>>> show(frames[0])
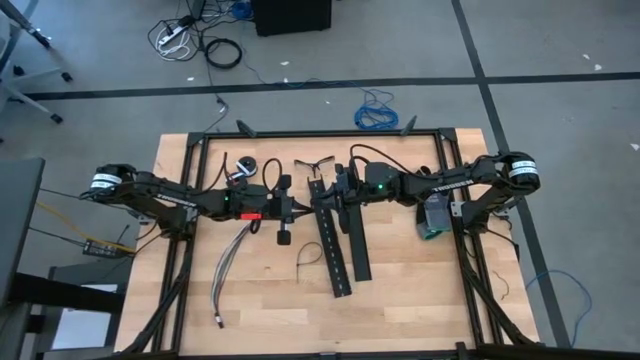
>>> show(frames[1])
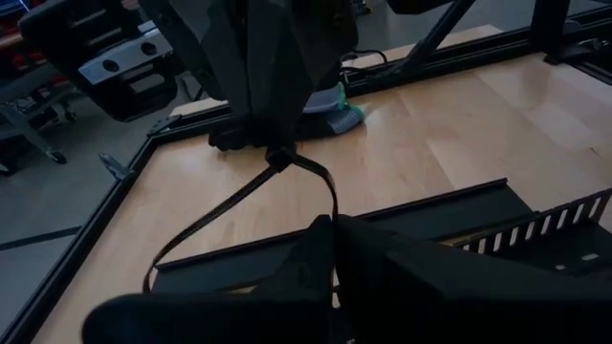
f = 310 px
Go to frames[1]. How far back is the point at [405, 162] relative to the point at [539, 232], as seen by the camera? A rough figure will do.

approx. 13 cm

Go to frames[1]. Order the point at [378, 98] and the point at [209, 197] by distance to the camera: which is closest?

the point at [209, 197]

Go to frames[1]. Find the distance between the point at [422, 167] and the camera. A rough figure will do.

approx. 38 cm

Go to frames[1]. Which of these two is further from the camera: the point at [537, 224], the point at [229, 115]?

the point at [229, 115]

